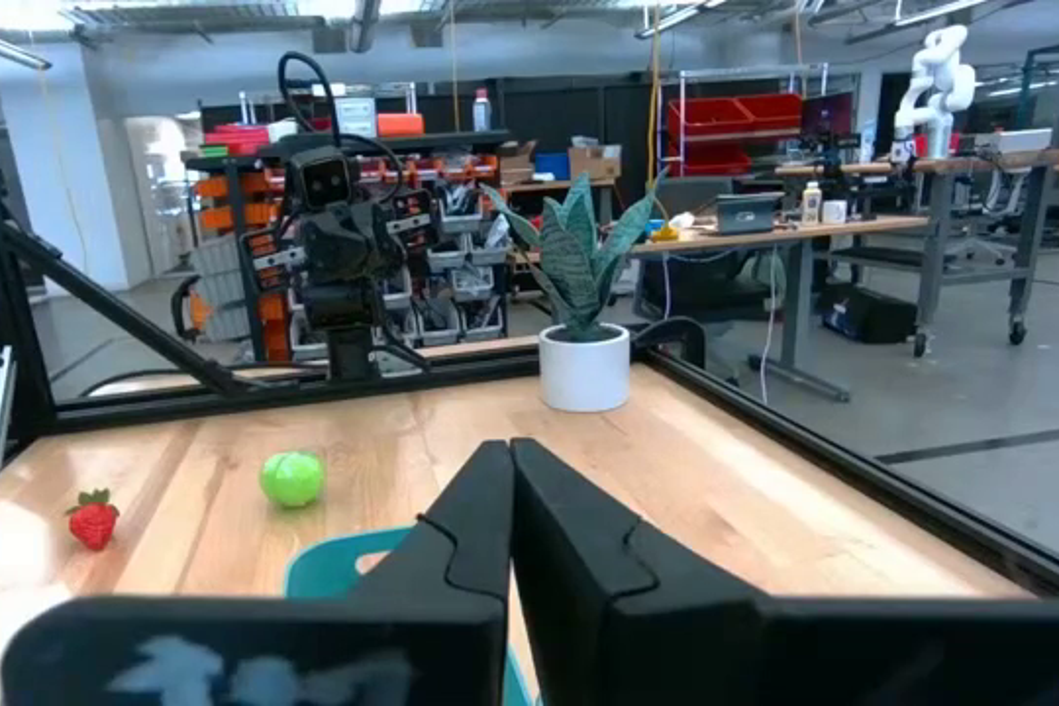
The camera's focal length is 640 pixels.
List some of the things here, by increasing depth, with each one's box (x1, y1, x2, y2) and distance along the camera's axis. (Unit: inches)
1. teal plastic bin: [284, 528, 531, 706]; 13.7 in
2. red strawberry: [67, 488, 120, 551]; 18.8 in
3. potted snake plant: [484, 175, 655, 412]; 25.5 in
4. black office chair: [633, 176, 769, 382]; 120.9 in
5. red storage bin: [667, 98, 753, 141]; 178.2 in
6. red storage bin: [735, 94, 802, 133]; 179.1 in
7. red storage bin: [669, 143, 751, 176]; 181.0 in

